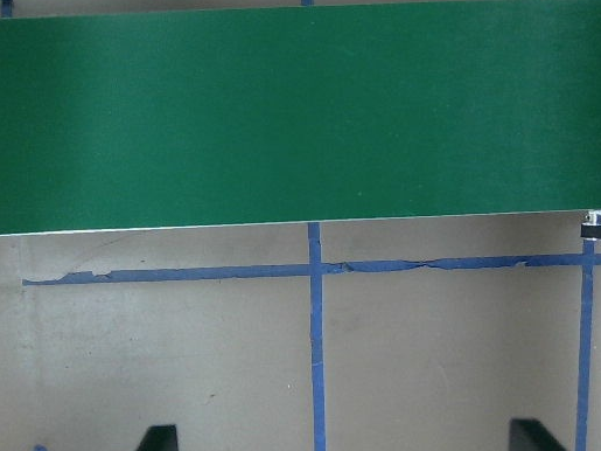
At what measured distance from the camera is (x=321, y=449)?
0.48 meters

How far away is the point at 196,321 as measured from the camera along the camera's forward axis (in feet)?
1.54

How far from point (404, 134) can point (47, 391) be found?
0.37 meters

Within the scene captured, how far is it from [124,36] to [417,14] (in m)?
0.20

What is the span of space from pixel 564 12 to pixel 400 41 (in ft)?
0.39

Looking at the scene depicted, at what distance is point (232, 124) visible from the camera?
387 millimetres

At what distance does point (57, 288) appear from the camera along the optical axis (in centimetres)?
46.5

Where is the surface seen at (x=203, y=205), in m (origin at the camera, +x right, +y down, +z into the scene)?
(-0.069, -0.015, 0.389)

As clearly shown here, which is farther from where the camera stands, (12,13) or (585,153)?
(12,13)

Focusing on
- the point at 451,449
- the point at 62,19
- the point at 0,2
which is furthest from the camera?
the point at 451,449

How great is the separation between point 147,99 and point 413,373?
0.32 m

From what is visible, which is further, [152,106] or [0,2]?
[0,2]

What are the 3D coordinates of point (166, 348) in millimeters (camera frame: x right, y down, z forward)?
(-117, 108, 472)

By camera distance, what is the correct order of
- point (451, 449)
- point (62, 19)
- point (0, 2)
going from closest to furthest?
1. point (62, 19)
2. point (0, 2)
3. point (451, 449)

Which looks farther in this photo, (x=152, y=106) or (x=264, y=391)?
(x=264, y=391)

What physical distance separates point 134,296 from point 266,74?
22.1cm

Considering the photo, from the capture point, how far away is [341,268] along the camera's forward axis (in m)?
0.47

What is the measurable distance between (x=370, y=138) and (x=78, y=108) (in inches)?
8.17

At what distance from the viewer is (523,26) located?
38.6 cm

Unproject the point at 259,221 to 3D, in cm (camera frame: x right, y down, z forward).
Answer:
(-2.9, -0.3, 39.1)

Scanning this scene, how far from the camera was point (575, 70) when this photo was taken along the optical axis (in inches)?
15.37

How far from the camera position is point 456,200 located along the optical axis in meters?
0.39

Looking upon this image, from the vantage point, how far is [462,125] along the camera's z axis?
390 mm
